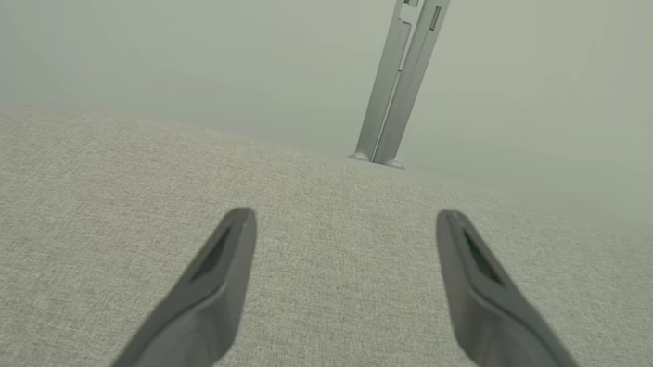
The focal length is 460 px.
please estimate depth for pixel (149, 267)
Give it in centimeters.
I'd say 26.5 centimetres.
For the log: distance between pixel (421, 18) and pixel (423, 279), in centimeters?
I get 50.5 centimetres.
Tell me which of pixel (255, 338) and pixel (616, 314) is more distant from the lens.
Pixel (616, 314) is the farther one.
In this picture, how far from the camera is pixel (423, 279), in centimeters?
It's roughly 30.6 centimetres from the lens.
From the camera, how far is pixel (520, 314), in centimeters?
Looks like 7.3 centimetres.
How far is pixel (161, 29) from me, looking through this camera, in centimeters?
70.5 centimetres, roughly.
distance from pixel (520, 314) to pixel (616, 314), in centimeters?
Close to 31.3 centimetres.
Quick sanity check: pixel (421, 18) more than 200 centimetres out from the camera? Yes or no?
No
